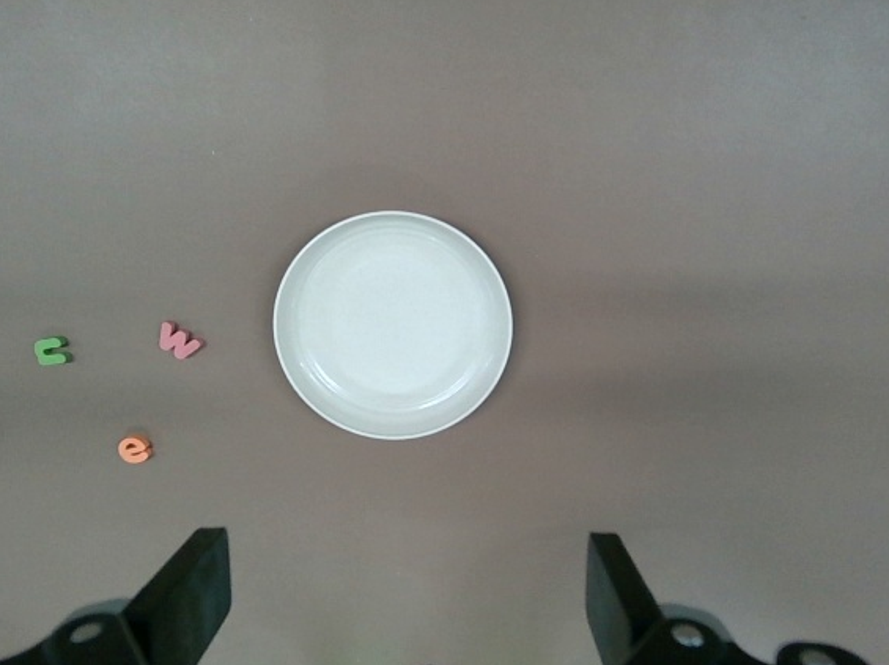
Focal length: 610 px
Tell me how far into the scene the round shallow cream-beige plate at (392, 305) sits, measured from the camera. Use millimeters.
520
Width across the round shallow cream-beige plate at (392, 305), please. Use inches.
8
